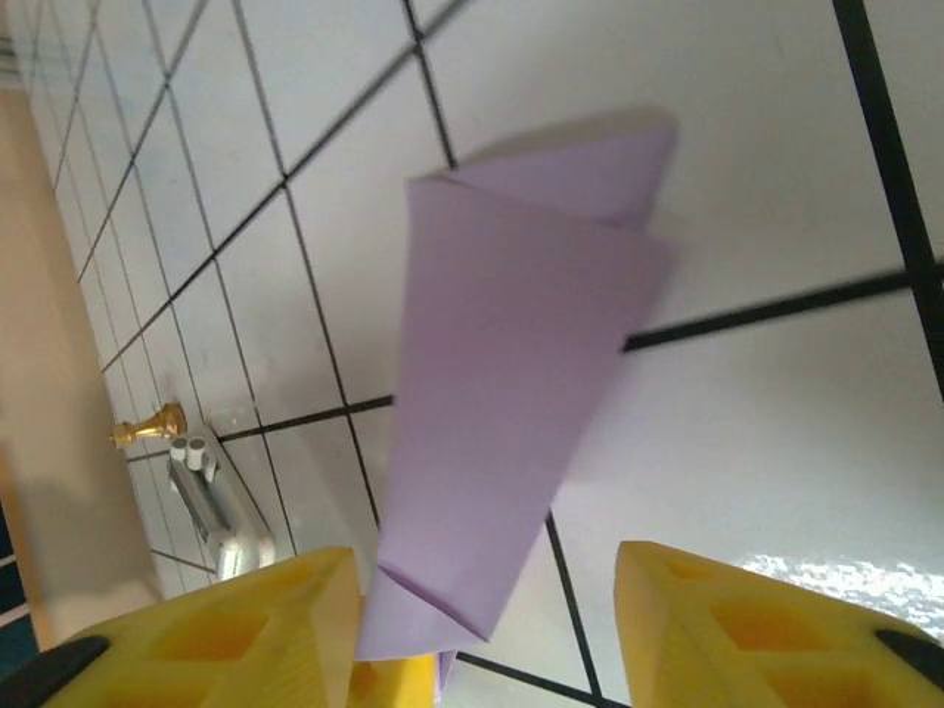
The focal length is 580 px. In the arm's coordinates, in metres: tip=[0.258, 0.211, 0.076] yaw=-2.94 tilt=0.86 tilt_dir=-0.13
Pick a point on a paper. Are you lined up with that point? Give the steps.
Paper: pixel (536, 272)
Spot straight below the gripper: (685, 467)
Gap right in the picture ≈ -0.043 m
Gap up in the picture ≈ 0.043 m
Picture right, in the arm's axes = (cos(yaw), sin(yaw)) = (cos(-2.94), sin(-2.94)) = (-0.980, -0.200)
Picture up, in the arm's axes = (-sin(yaw), cos(yaw)) = (0.200, -0.980)
Move = gap right × picture right + gap up × picture up = -0.043 × (-0.980, -0.200) + 0.043 × (0.200, -0.980) = (0.051, -0.034) m
Target = tip + move = (0.258, 0.211) + (0.051, -0.034) = (0.309, 0.177) m
Length of the move = √(0.051² + (-0.034)²) = 0.061 m
Lined up (within 0.02 m)? 0.061 ≥ 0.02, so no
